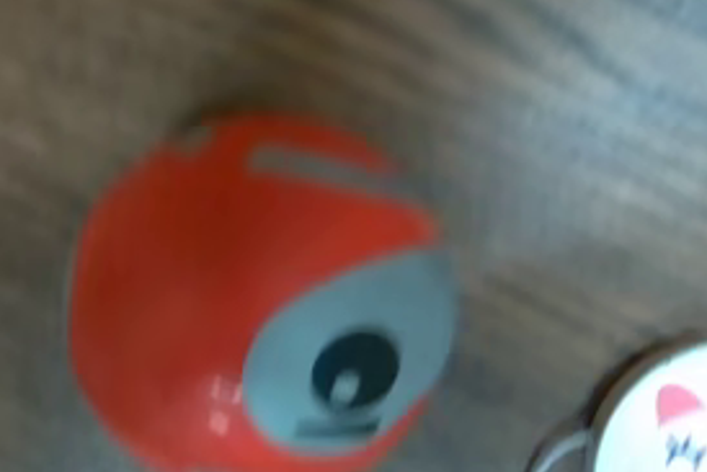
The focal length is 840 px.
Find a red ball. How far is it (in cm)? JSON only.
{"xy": [259, 290], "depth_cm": 10.4}
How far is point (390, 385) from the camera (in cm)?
11.2
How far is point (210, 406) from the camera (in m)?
0.107
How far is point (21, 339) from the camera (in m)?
0.168
